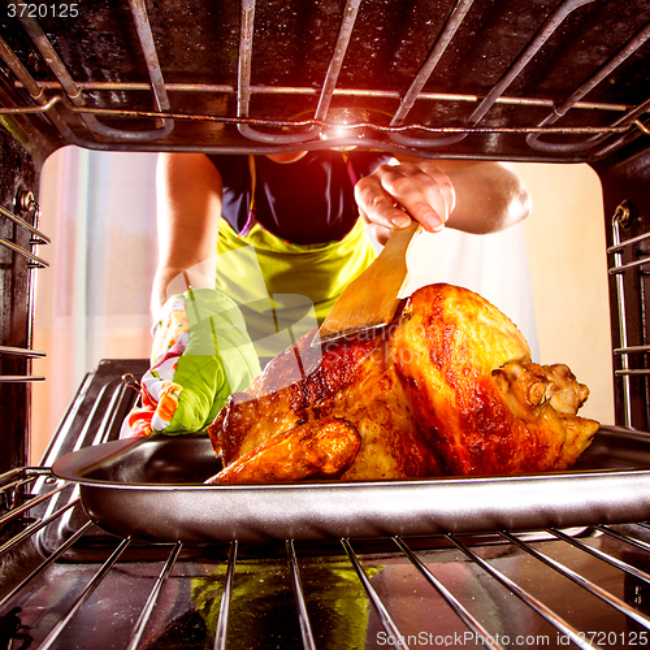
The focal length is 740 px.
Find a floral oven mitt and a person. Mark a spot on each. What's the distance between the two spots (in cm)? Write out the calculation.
Floral oven mitt: pixel (193, 364), depth ≈ 83.4 cm
Person: pixel (281, 255), depth ≈ 119.5 cm
Gap across the image ≈ 17.6 cm
Depth gap = 119.5 - 83.4 = 36.1 cm
Straight-line distance = √(gap across the image² + depth gap²) = √(17.6² + 36.1²) = 40.2 cm
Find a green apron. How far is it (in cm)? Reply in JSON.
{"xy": [286, 281], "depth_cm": 119.7}
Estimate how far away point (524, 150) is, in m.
0.760
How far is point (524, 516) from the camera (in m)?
0.580
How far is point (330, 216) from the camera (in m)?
1.200
